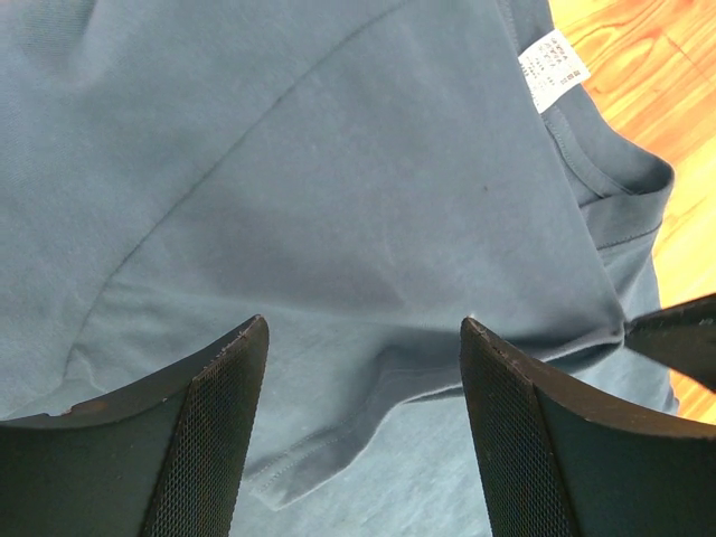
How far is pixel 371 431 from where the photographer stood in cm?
20.4

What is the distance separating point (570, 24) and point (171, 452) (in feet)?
0.774

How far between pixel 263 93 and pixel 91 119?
0.058 metres

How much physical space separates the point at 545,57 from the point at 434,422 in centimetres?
18.4

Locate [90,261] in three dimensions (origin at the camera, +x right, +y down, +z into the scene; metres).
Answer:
(-0.096, -0.004, 0.151)

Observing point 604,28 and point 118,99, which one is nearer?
point 118,99

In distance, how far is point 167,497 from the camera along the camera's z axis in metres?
0.074

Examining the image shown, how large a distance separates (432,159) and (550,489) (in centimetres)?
14.6

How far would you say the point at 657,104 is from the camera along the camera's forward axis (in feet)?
0.769

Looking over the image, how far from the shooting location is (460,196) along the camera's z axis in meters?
0.197

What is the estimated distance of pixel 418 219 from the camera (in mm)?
194

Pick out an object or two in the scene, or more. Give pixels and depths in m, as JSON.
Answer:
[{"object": "white neck label", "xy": [553, 68], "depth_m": 0.197}]

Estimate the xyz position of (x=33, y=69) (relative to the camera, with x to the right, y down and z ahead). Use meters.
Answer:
(-0.103, -0.063, 0.134)

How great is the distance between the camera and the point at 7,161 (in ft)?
0.446

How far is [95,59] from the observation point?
0.456 ft

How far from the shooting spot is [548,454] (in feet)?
0.252

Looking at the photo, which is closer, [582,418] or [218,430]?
[582,418]
